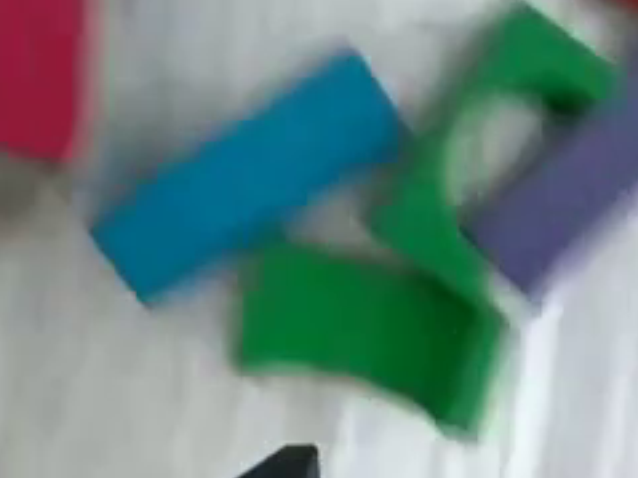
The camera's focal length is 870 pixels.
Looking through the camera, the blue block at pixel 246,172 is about 20.3 centimetres away.
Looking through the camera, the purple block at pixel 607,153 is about 21.0 centimetres away.
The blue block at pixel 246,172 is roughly 2.5 centimetres across.
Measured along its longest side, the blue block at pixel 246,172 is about 7.5 centimetres.
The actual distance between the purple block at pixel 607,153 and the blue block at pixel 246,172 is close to 8.6 centimetres.
